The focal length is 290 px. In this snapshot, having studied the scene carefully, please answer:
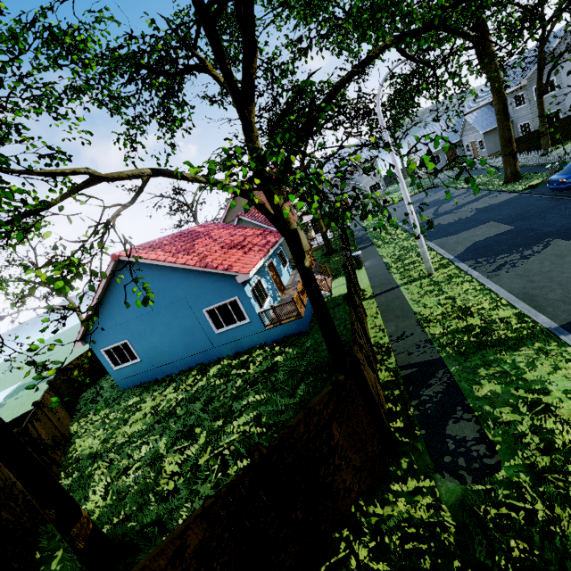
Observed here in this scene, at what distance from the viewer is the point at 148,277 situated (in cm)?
1387

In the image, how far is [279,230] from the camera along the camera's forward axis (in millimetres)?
8609

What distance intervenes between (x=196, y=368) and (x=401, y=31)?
1509 centimetres

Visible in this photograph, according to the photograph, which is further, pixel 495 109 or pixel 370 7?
pixel 495 109

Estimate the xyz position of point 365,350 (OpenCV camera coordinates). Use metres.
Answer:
(2.16, 1.75, 7.72)

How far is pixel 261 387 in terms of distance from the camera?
1088 cm

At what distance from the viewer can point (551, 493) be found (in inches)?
180

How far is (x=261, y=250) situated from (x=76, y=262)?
40.3 ft

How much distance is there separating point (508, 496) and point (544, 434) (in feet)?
4.72

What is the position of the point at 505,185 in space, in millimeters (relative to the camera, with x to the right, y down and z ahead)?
(17007, -7762, 22078)

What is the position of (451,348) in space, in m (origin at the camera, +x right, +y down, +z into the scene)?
(4.98, 1.89, 8.59)

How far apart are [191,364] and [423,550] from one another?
1295 centimetres

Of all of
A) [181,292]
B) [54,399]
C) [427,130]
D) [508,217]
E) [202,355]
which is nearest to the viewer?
[54,399]

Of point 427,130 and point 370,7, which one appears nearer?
point 370,7

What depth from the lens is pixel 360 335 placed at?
8.03m

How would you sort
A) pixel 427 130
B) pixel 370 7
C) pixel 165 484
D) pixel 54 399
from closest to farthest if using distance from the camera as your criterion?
pixel 54 399 < pixel 370 7 < pixel 165 484 < pixel 427 130

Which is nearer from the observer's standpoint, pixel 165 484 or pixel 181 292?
pixel 165 484

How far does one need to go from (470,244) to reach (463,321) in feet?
25.7

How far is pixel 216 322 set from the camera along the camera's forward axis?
14164mm

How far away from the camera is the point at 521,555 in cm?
396

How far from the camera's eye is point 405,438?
661 cm

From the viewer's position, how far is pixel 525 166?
24609 mm

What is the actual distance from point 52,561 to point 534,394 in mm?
12815
